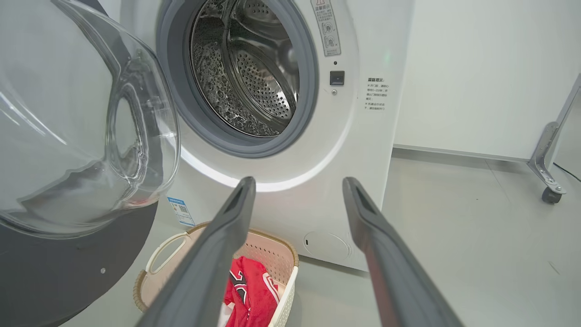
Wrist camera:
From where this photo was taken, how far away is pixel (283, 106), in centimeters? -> It's 76.6 cm away.
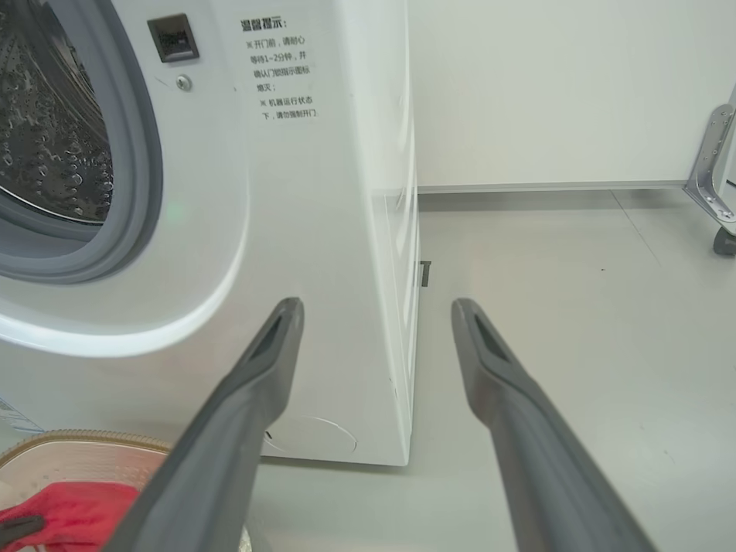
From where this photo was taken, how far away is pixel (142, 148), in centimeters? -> It's 22.5 cm away.
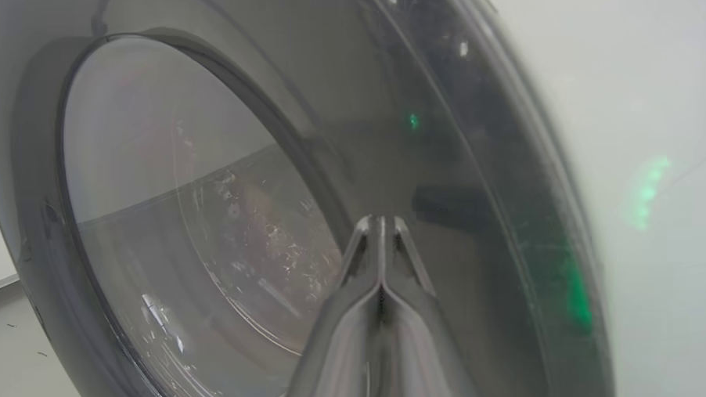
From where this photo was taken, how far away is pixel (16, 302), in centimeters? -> It's 86.4 cm away.
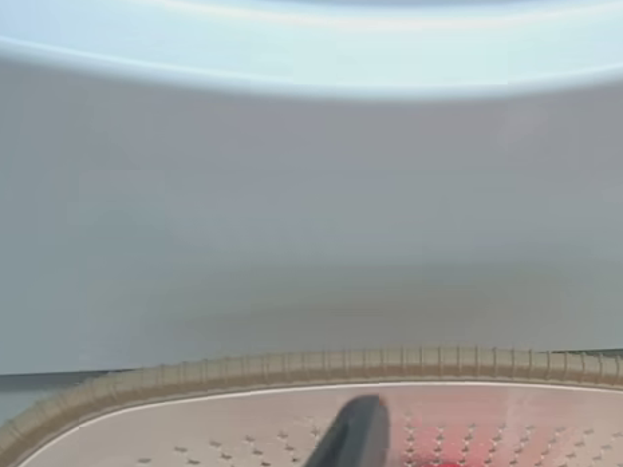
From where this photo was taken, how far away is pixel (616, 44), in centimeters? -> It's 15.0 cm away.
